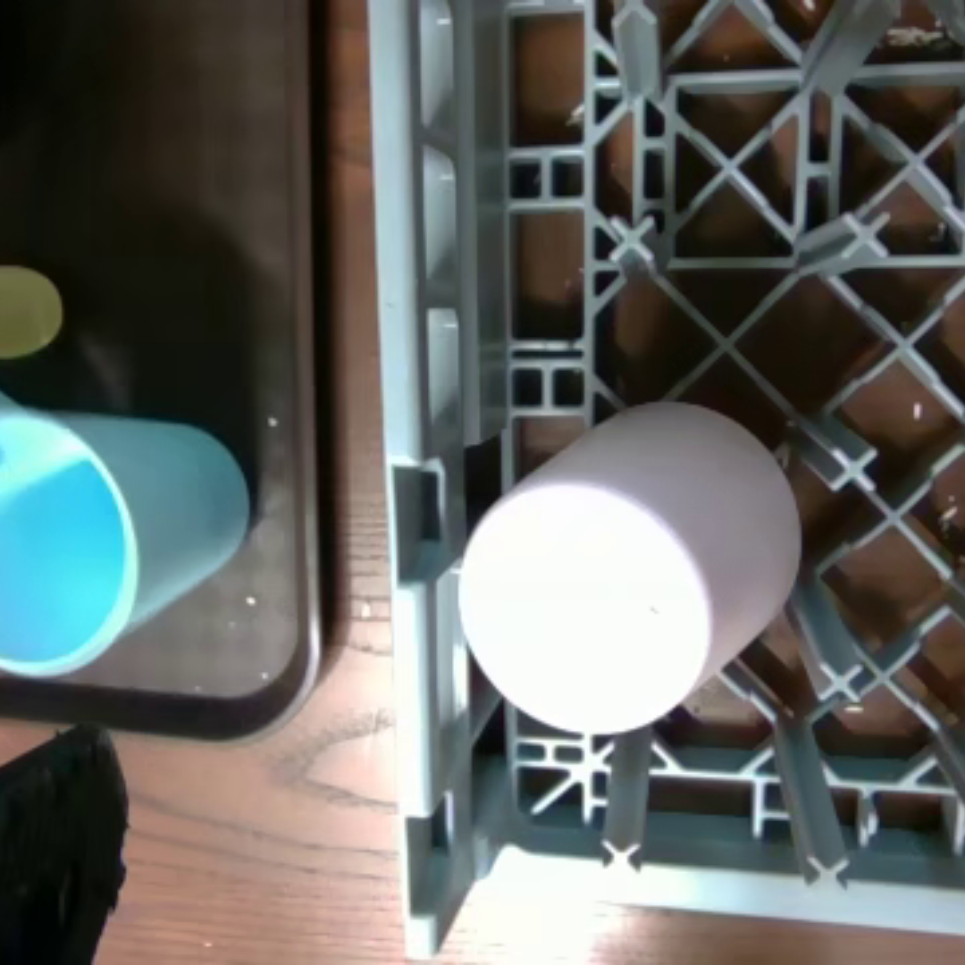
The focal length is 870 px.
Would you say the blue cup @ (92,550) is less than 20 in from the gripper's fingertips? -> Yes
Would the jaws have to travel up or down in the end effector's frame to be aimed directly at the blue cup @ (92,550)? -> Down
